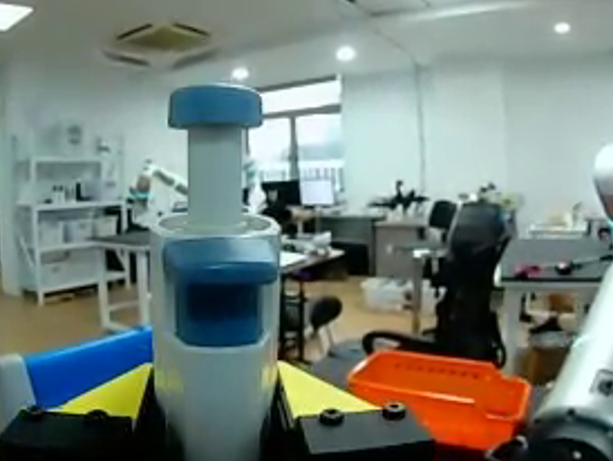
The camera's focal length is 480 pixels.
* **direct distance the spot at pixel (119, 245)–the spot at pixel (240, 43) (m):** 2.58
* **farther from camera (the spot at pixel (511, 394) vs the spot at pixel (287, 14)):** spot at pixel (287, 14)
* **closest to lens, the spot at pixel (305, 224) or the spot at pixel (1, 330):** spot at pixel (1, 330)
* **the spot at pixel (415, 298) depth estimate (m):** 2.89
